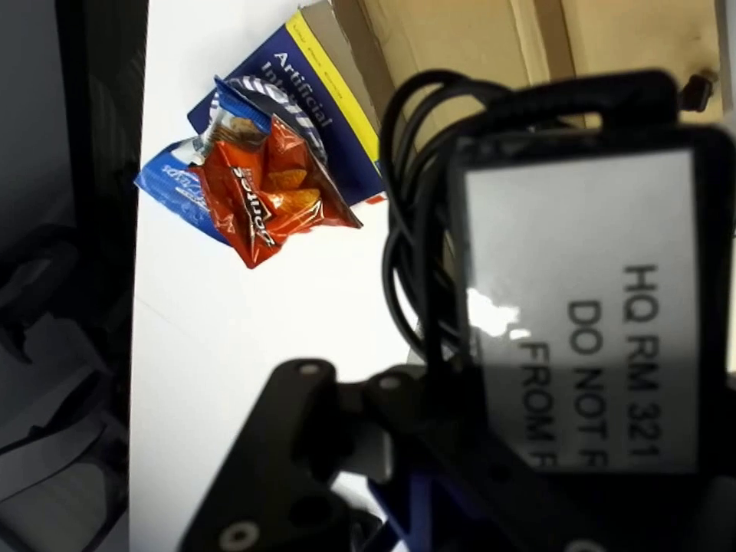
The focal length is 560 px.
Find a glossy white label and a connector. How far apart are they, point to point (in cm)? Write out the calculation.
Glossy white label: pixel (583, 326), depth ≈ 10.9 cm
Connector: pixel (695, 93), depth ≈ 40.1 cm
Difference in the image plane ≈ 20.8 cm
Depth difference = 40.1 - 10.9 = 29.2 cm
Distance = √(difference in the image plane² + depth difference²) = √(20.8² + 29.2²) = 35.9 cm
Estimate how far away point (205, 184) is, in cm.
54.3
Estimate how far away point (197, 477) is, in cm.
139.9
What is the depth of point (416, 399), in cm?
11.9
